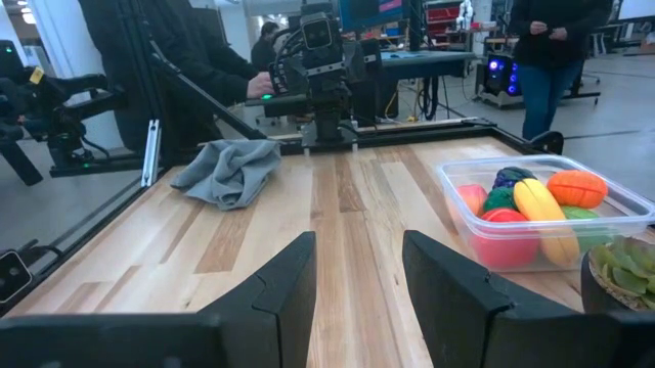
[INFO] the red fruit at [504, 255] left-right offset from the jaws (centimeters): right: 15.8
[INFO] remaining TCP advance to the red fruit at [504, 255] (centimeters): 17.7
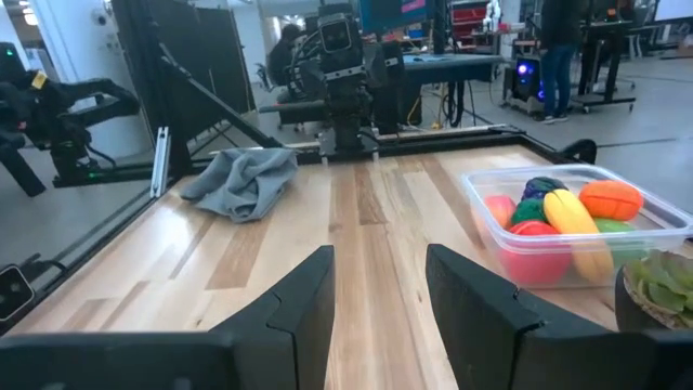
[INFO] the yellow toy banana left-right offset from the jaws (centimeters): right: 19.5
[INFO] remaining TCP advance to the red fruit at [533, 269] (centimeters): 17.7
